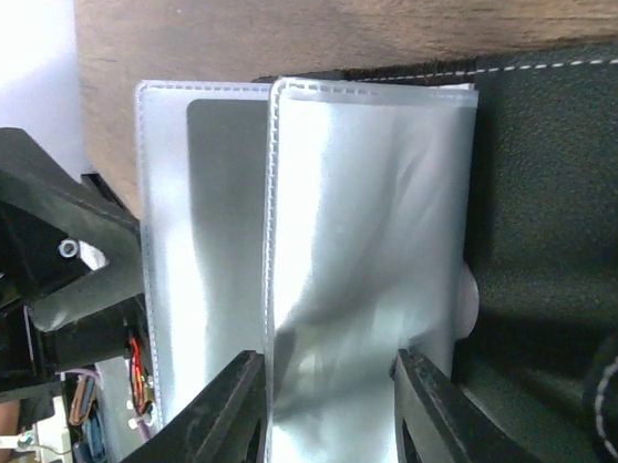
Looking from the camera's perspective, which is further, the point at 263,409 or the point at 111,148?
the point at 111,148

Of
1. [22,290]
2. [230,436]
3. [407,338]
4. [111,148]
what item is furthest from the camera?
[111,148]

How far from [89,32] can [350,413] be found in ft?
1.51

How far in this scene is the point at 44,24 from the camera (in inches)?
20.21

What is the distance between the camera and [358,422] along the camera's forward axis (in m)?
0.10

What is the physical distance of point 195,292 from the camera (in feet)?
0.34

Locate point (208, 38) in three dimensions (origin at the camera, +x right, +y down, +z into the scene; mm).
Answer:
(-46, -89, 198)

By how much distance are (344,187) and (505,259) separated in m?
0.04

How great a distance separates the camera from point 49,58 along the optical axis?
52.7cm

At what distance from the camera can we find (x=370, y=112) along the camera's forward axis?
0.257 ft

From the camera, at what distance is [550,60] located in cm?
7.6

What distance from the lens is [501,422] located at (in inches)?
3.67

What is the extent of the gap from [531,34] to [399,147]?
33 millimetres

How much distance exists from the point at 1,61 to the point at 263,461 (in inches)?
23.24

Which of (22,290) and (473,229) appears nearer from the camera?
(473,229)

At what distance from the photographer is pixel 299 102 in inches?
3.02

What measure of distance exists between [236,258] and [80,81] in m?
0.50

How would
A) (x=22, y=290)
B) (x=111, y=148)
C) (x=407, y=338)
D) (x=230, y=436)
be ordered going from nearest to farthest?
(x=230, y=436) → (x=407, y=338) → (x=22, y=290) → (x=111, y=148)

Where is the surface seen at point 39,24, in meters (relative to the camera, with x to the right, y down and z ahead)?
(-0.317, -0.243, 0.510)

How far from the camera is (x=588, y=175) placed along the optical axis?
0.07m

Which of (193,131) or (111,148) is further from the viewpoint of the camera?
(111,148)

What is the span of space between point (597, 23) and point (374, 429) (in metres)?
0.09

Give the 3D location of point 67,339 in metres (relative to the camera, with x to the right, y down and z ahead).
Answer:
(-0.183, 0.082, 0.333)
